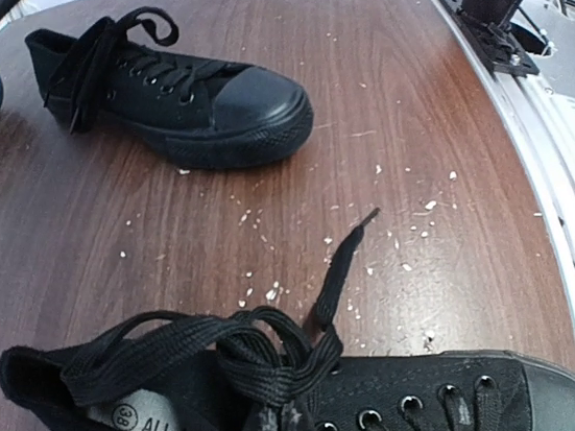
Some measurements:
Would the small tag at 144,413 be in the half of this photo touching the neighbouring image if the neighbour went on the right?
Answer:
no
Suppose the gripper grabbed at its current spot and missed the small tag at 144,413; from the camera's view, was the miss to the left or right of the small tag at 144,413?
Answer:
right
